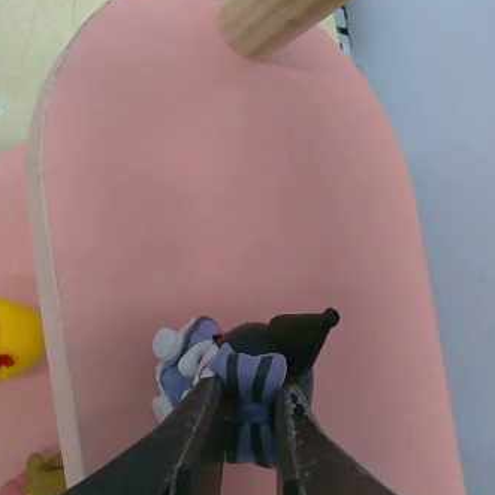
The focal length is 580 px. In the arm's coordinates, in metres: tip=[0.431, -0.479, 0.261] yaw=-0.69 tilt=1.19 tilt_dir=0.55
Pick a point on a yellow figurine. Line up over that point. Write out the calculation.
Yellow figurine: pixel (0, 343)
Where the gripper would land: (249, 395)
Gap right in the picture ≈ -0.021 m
Gap up in the picture ≈ 0.030 m
Picture right, in the arm's axes = (cos(yaw), sin(yaw)) = (cos(-0.69), sin(-0.69)) = (0.771, -0.637)
Picture up, in the arm's axes = (-sin(yaw), cos(yaw)) = (0.637, 0.771)
Move = gap right × picture right + gap up × picture up = -0.021 × (0.771, -0.637) + 0.030 × (0.637, 0.771) = (0.003, 0.037) m
Target = tip + move = (0.431, -0.479) + (0.003, 0.037) = (0.434, -0.442) m
Distance to move = √(0.003² + 0.037²) = 0.037 m
Lined up to begin with (within 0.02 m)? 0.037 ≥ 0.02, so no
